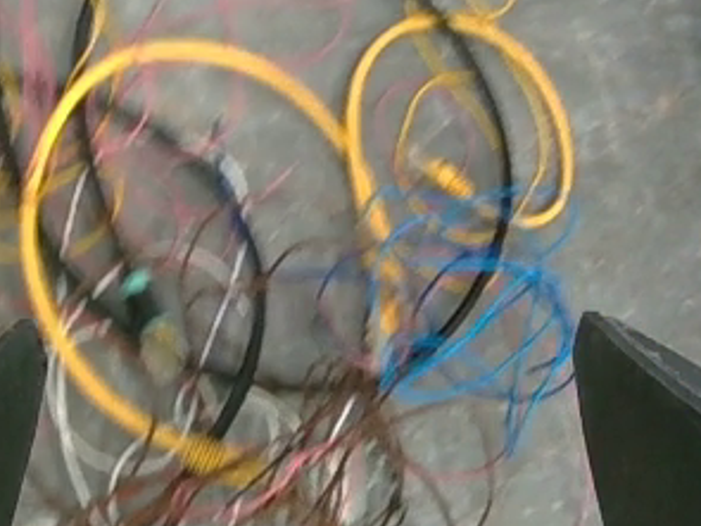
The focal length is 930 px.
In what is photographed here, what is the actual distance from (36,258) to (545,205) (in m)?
0.305

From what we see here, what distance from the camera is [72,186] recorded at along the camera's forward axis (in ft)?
1.266

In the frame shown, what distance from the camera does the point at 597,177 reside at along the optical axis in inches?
23.21

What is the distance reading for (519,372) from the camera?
1.680 feet

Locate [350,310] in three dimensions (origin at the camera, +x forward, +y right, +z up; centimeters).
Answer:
(45.6, 0.0, -2.3)

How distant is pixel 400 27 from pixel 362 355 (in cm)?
18.6

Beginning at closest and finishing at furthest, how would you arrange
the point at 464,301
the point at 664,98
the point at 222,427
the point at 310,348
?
1. the point at 222,427
2. the point at 310,348
3. the point at 464,301
4. the point at 664,98

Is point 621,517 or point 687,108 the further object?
point 687,108

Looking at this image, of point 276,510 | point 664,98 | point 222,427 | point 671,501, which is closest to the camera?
point 671,501

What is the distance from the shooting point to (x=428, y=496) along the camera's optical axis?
458mm

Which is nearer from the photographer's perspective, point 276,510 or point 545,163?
point 276,510

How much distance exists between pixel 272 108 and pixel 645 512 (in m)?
0.363

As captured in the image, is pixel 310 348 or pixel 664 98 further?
pixel 664 98

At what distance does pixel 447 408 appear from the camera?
1.569 feet

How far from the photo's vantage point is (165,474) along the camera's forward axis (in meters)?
0.375

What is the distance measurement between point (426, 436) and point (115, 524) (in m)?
0.165

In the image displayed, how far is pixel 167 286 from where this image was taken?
40.2 cm

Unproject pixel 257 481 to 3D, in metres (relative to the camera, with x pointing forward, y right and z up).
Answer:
(0.397, -0.040, -0.092)

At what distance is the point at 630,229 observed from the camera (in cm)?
59.6

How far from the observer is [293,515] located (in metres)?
0.411

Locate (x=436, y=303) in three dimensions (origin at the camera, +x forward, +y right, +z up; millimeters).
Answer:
(488, 44, -21)

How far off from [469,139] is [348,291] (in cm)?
13.2

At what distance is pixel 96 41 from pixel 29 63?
0.034 m
